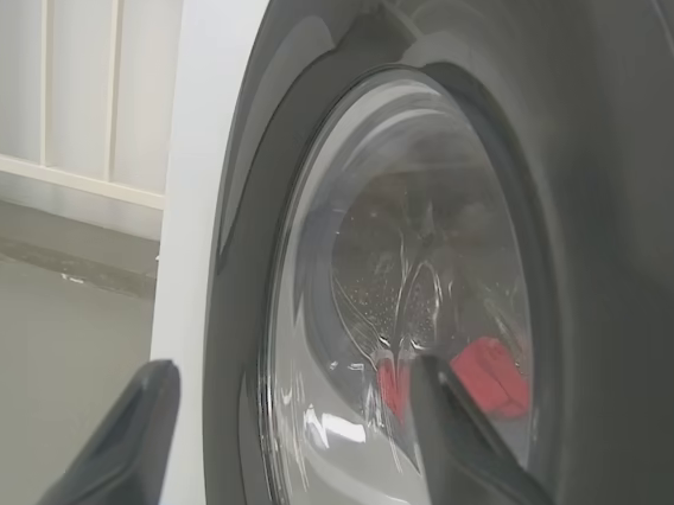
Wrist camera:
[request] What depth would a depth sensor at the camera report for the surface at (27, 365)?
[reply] The depth is 1037 millimetres.
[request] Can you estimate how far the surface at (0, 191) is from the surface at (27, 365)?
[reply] Looks like 670 millimetres.
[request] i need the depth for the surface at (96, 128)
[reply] Close to 1387 millimetres.
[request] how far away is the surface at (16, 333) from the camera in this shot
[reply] It's roughly 1132 millimetres from the lens.
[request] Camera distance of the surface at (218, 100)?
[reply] The surface at (218, 100) sits about 484 millimetres away.
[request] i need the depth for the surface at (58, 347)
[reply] 1113 millimetres or so.
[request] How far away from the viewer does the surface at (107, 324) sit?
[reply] It's roughly 1241 millimetres from the lens.
